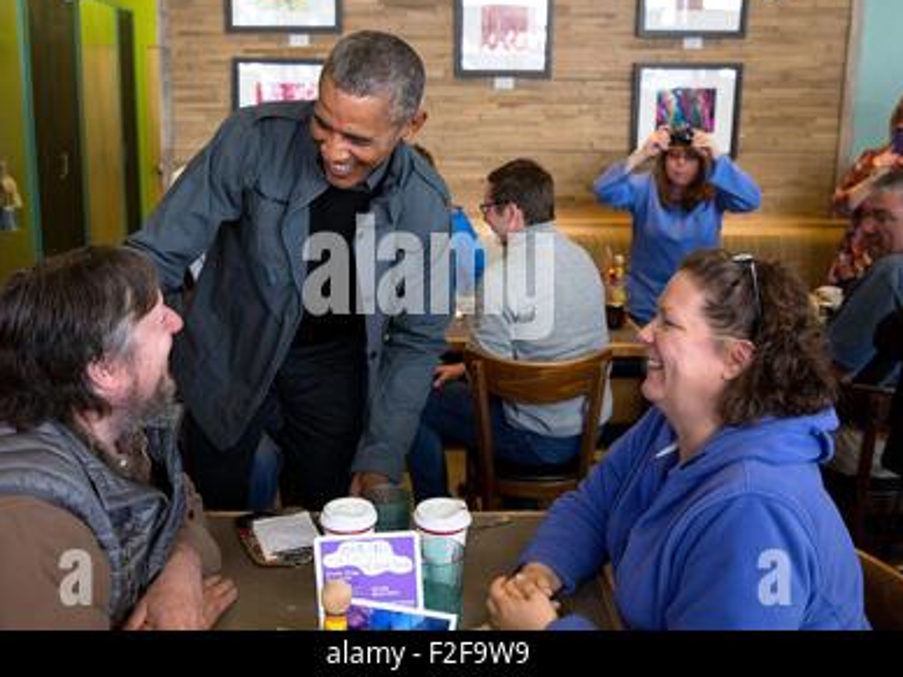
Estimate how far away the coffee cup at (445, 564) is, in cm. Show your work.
Edges: (441, 497), (441, 611)
Real size ≈ 18.2 cm
Size in the image = 611 − 497 = 114 px
Focal length ≈ 940 px
Depth = focal length × real size ÷ size in the image = 940 × 18.2 ÷ 114 = 150.1 cm
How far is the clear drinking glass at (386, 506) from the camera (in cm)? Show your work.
Edges: (363, 496), (410, 496)
Real size ≈ 8.2 cm
Size in the image = 410 − 363 = 47 px
Depth = focal length × real size ÷ size in the image = 940 × 8.2 ÷ 47 = 164.0 cm
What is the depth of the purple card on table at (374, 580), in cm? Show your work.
Edges: (315, 578), (422, 578)
Real size ≈ 15.6 cm
Size in the image = 422 − 315 = 107 px
Depth = focal length × real size ÷ size in the image = 940 × 15.6 ÷ 107 = 137.0 cm
